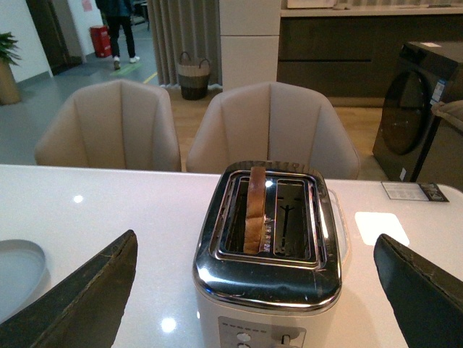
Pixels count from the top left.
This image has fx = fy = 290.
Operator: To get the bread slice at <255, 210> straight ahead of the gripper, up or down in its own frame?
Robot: Down.
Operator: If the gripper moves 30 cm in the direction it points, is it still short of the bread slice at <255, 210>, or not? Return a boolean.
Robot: False
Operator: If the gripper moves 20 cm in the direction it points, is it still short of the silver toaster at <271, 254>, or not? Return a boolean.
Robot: False
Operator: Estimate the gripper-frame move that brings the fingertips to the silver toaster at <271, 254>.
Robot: 3.3 cm right, 14.8 cm down and 14.2 cm forward.
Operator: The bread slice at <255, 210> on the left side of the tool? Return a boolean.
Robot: False
